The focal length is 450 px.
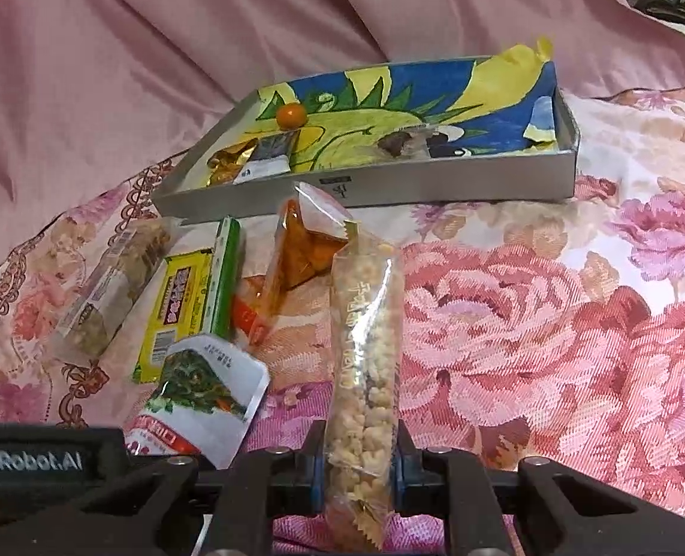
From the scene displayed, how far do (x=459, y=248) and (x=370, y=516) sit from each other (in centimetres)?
20.4

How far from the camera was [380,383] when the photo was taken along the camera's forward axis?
4.59 inches

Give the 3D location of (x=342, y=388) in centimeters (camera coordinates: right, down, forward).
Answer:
(0.0, 2.9, 11.7)

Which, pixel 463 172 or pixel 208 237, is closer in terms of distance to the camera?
pixel 463 172

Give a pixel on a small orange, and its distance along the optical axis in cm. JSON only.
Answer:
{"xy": [291, 114], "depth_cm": 47.2}

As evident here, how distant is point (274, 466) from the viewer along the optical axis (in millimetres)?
89

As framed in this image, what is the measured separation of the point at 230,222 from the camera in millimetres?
317

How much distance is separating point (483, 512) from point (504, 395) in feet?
0.46

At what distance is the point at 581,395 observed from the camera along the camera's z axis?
0.600 feet

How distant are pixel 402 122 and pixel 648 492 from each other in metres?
0.39

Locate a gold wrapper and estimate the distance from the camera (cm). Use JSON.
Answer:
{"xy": [228, 160], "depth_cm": 42.6}

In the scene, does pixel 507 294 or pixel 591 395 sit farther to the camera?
pixel 507 294

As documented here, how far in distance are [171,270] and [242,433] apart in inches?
6.41

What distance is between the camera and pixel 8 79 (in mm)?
477

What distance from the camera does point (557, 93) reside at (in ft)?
1.09

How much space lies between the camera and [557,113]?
333 millimetres

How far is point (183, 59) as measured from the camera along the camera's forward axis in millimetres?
548

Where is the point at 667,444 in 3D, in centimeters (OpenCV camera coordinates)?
(14.2, 6.9, 14.8)

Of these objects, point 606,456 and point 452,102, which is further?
point 452,102
